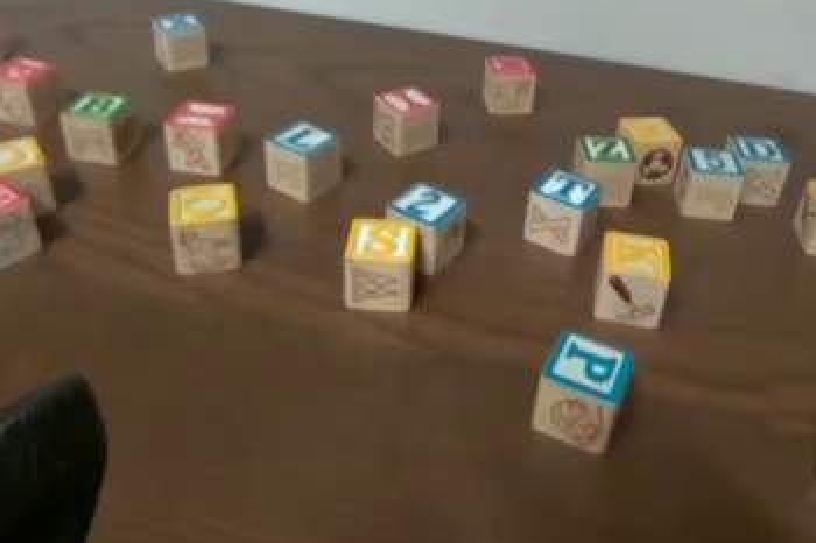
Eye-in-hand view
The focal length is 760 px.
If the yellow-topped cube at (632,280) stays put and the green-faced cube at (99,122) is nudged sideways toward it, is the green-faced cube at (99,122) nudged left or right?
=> right
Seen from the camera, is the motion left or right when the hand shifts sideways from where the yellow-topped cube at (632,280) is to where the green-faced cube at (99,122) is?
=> left
